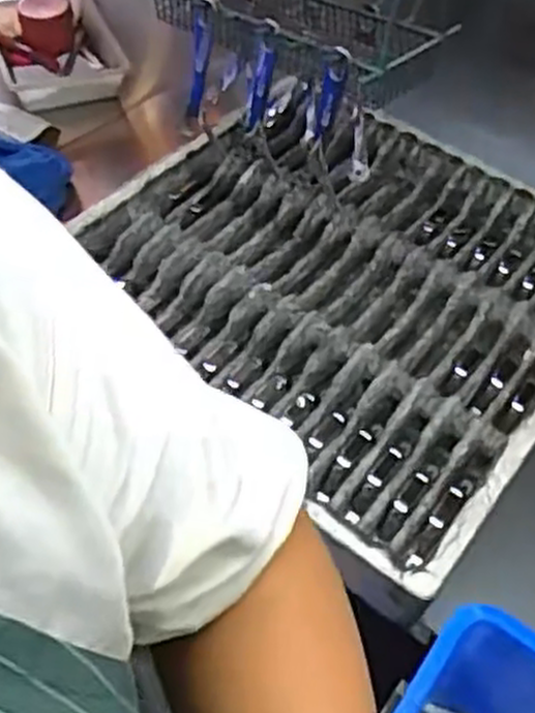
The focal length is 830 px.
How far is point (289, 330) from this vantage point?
87.4 centimetres

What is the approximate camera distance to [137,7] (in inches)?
51.42

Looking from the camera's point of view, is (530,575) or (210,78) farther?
(210,78)

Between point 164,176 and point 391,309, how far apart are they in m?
0.316

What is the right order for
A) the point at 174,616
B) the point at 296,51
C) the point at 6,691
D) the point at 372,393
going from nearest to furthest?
the point at 6,691 → the point at 174,616 → the point at 296,51 → the point at 372,393

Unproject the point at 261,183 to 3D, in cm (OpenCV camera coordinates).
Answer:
(-0.7, -21.1, 99.1)

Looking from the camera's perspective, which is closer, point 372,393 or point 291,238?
point 372,393

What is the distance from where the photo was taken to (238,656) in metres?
0.317

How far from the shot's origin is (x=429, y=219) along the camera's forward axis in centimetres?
101.0

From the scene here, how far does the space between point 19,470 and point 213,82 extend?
0.859 m

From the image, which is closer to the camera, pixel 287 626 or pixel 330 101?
pixel 287 626

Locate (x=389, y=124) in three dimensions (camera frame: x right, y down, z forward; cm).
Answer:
(16.0, -30.4, 105.2)

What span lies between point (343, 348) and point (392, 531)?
194mm

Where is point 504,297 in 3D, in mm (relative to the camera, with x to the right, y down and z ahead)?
(265, -67, 912)

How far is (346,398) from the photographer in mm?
848

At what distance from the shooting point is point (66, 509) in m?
0.229

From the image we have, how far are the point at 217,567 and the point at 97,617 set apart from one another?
0.186 ft

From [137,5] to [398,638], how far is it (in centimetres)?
104.0

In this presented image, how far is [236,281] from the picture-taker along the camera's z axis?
88.8 cm

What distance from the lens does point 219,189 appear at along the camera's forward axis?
1007mm

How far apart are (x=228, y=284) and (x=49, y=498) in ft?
2.201

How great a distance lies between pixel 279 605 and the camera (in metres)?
0.329

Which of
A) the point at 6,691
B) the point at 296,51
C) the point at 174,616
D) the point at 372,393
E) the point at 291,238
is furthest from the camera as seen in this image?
the point at 291,238
